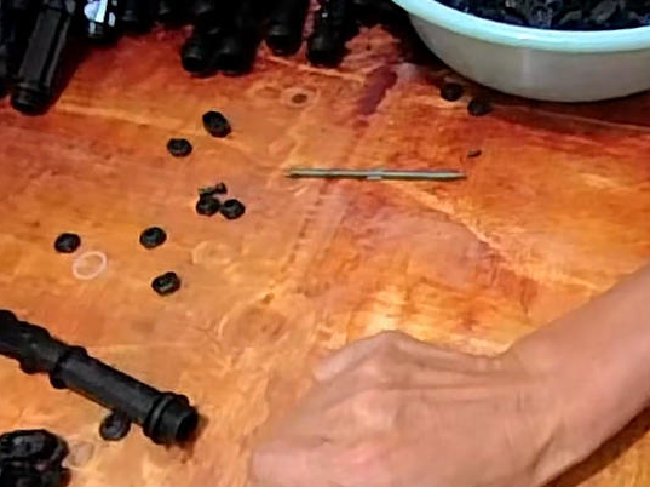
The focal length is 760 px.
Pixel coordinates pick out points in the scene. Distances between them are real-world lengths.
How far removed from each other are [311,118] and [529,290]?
20.1 centimetres

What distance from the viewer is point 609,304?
34.6cm

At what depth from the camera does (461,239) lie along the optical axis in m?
0.446

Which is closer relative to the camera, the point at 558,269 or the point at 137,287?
the point at 558,269

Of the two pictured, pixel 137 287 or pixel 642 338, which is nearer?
pixel 642 338

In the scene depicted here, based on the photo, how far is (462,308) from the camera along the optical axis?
41.7cm

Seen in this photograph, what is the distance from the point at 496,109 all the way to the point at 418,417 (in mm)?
261

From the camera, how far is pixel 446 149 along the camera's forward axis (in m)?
0.488

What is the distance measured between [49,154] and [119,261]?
0.118m

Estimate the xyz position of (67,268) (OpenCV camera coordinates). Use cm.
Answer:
(-15.3, 1.4, 48.2)

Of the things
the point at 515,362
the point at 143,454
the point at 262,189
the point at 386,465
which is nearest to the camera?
the point at 386,465

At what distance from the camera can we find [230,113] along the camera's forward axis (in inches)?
21.39

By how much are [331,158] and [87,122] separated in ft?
0.600

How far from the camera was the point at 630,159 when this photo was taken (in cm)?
45.9

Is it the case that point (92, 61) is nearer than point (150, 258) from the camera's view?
No

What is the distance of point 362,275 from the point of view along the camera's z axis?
44.2cm

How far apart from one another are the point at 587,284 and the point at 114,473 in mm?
268

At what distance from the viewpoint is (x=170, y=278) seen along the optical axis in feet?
1.523

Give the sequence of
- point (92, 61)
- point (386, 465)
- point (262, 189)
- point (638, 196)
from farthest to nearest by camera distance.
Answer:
point (92, 61)
point (262, 189)
point (638, 196)
point (386, 465)

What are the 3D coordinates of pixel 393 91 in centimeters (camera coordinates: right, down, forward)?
(4.9, -10.8, 52.9)

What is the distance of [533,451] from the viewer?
1.034 ft

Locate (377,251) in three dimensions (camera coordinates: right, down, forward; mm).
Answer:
(32, 5, 450)

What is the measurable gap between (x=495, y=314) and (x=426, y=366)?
0.093 metres
